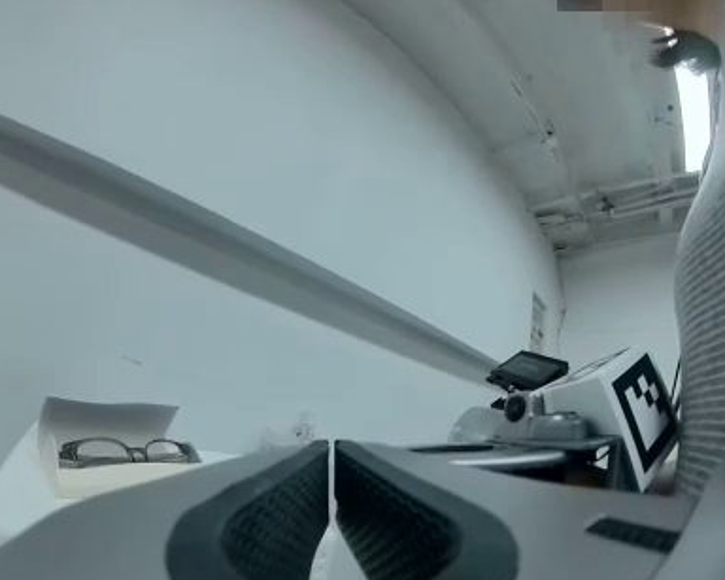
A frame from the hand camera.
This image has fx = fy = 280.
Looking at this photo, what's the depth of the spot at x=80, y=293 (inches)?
24.2 inches, roughly.
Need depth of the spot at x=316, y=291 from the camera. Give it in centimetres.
The spot at x=316, y=291 sits about 113.4 centimetres away.
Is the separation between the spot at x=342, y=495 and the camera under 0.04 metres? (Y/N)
N.
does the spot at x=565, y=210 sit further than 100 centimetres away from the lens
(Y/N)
Y.
